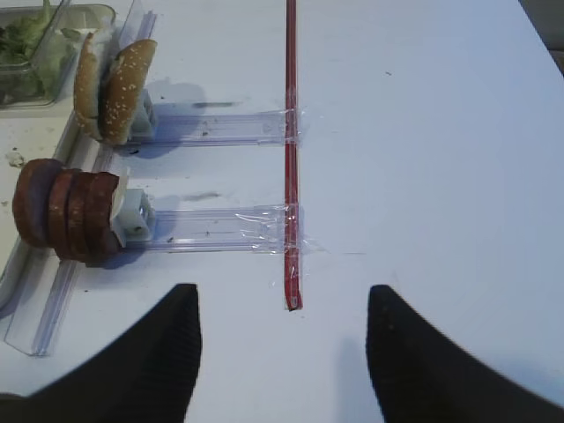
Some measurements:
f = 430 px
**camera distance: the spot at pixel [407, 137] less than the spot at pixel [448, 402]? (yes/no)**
no

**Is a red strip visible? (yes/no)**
yes

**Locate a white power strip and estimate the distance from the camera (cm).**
I can't spot any white power strip.

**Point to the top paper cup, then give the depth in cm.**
No top paper cup in view, so I can't say.

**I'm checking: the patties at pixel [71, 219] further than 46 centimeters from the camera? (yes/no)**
no

